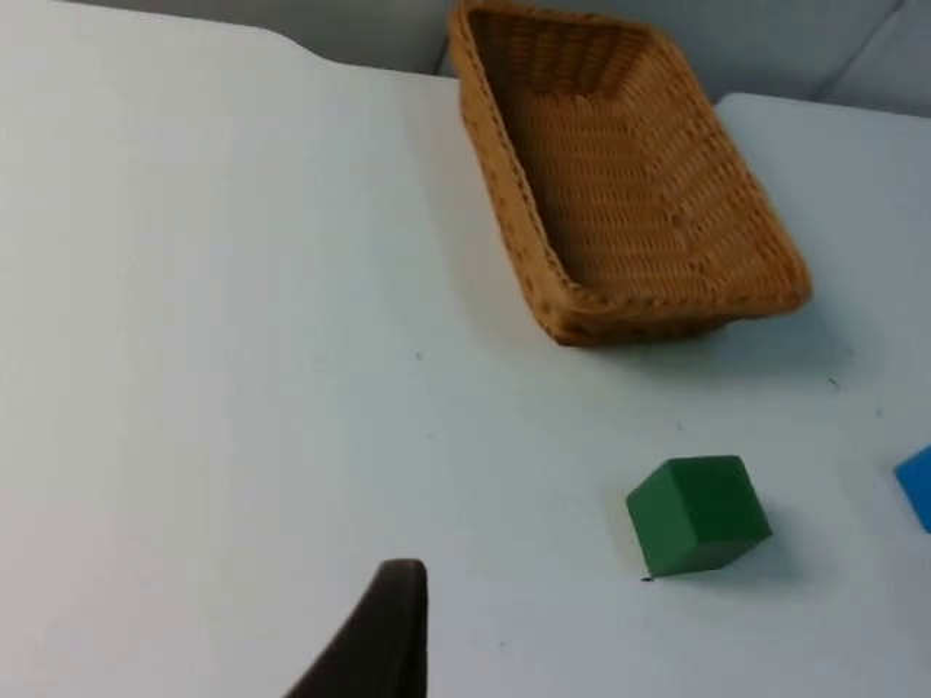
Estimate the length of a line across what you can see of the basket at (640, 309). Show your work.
True span ≈ 18.6 cm
Opposite edges: (491, 201), (721, 123)
Span in pixels = √((721 - 491)² + (201 - 123)²) = 243 px
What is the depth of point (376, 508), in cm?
46.9
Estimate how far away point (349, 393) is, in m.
0.506
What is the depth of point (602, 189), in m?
0.676
